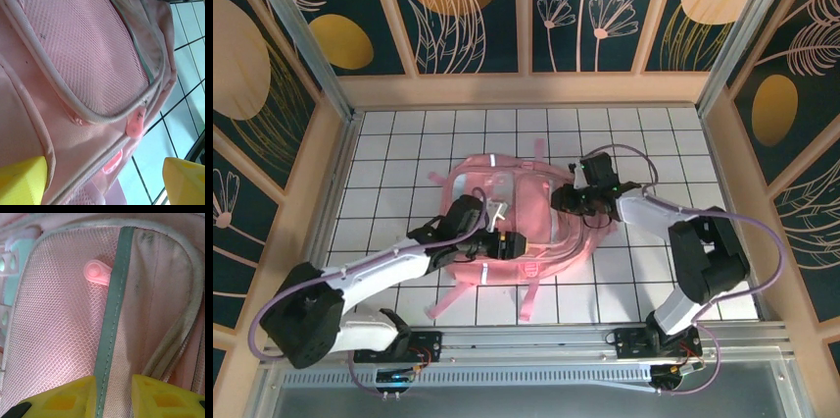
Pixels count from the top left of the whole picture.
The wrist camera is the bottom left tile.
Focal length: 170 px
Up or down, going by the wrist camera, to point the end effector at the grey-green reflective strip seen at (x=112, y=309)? Up.
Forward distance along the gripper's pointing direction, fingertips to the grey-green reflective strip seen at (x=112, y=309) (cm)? 2.0 centimeters.
